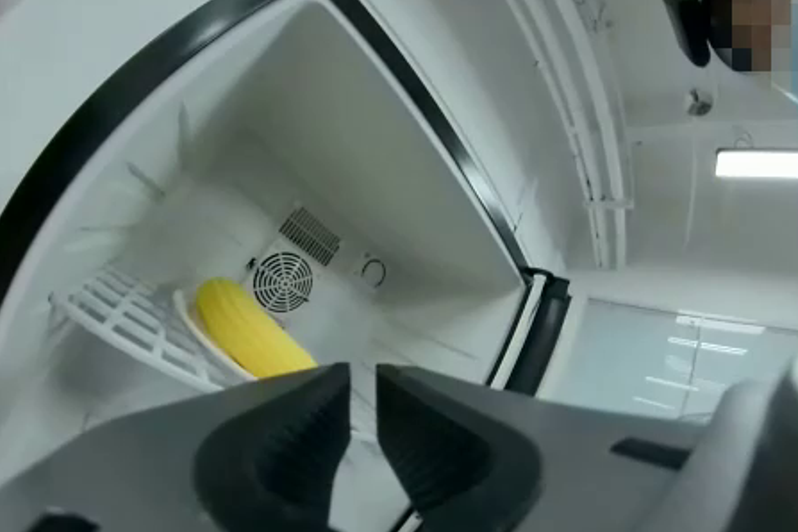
the fan vent near (282, 279) est. width: 3.1 inches
